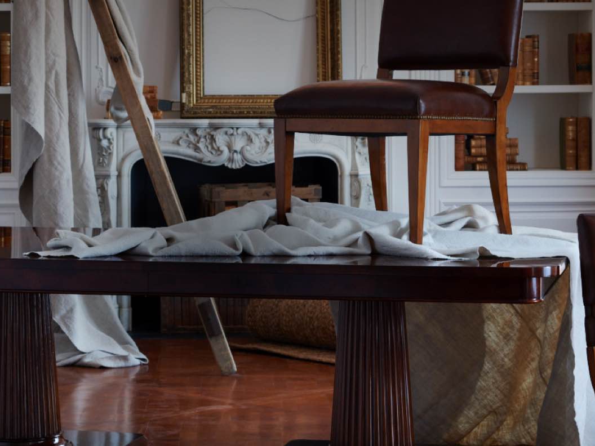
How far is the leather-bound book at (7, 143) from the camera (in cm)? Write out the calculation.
Opposite edges: (6, 120), (6, 172)
Physical size ≈ 27.9 cm
Size in pixels = 172 - 120 = 52 px
Focal length ≈ 1090 px
Depth = focal length * physical size / size in pixels = 1090 * 27.9 / 52 = 584.8 cm
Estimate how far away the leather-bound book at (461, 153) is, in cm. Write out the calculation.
Opposite edges: (461, 135), (460, 171)
Physical size ≈ 19.2 cm
Size in pixels = sqrt((461 - 460)^2 + (171 - 135)^2) = 36 px
Depth = focal length * physical size / size in pixels = 1090 * 19.2 / 36 = 581.3 cm
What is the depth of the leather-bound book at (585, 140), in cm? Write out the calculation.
Opposite edges: (584, 116), (585, 170)
Physical size ≈ 28.4 cm
Size in pixels = sqrt((585 - 584)^2 + (170 - 116)^2) = 54 px
Depth = focal length * physical size / size in pixels = 1090 * 28.4 / 54 = 573.3 cm
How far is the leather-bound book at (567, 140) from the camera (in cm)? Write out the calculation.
Opposite edges: (569, 117), (568, 170)
Physical size ≈ 28.5 cm
Size in pixels = sqrt((569 - 568)^2 + (170 - 117)^2) = 53 px
Depth = focal length * physical size / size in pixels = 1090 * 28.5 / 53 = 586.1 cm
